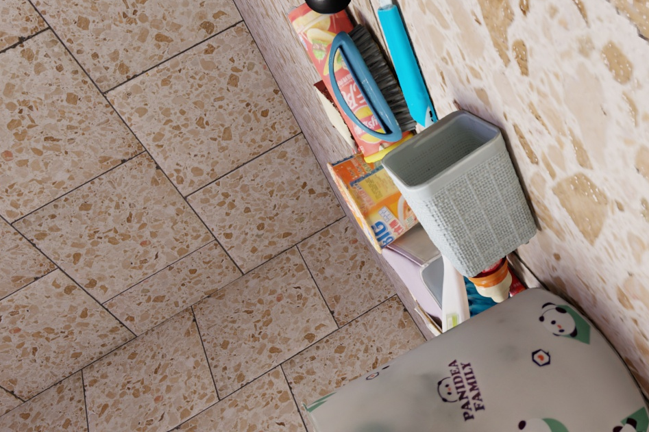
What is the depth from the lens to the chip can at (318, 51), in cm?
80.0
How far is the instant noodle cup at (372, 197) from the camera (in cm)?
90.4
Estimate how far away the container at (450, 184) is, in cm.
55.6
